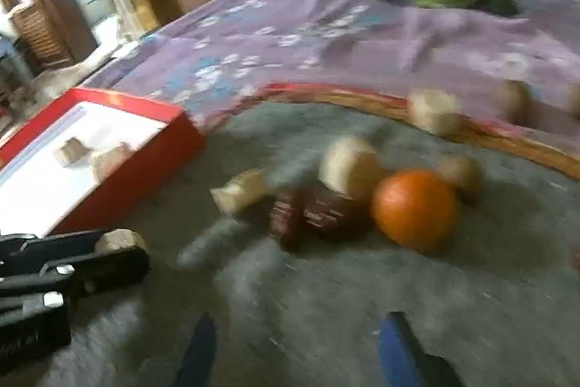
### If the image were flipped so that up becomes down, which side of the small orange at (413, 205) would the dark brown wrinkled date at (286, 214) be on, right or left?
left

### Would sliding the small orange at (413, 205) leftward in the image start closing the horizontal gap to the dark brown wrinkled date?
yes

